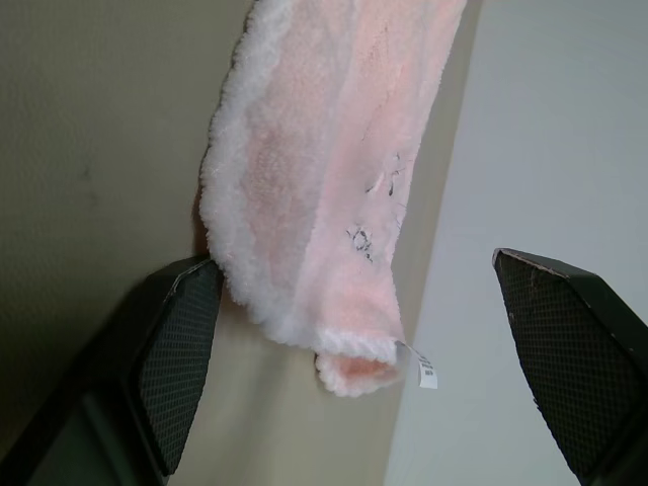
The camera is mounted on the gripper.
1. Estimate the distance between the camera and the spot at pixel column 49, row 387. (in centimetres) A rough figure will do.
6
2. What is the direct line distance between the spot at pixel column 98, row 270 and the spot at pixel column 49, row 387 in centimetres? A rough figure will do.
2
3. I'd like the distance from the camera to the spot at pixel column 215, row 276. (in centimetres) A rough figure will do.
8
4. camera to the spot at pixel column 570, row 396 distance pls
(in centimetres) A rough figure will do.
7
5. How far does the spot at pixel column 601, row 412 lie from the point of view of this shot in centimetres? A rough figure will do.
6
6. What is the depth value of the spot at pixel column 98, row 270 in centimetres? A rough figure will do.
7
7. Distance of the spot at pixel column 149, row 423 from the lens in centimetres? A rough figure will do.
6
